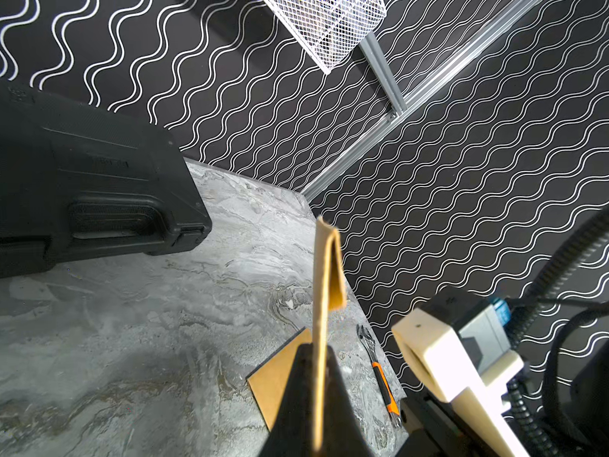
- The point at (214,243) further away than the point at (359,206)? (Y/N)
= N.
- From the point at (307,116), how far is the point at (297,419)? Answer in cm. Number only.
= 64.2
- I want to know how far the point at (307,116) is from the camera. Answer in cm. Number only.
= 62.8
